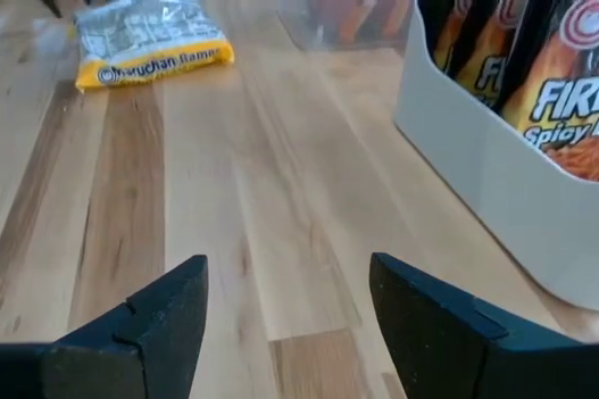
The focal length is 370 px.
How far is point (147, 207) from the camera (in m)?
0.215
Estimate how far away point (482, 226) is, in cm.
21.0
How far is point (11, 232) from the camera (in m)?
0.201
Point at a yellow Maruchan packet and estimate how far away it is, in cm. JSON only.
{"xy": [149, 39], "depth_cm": 32.1}
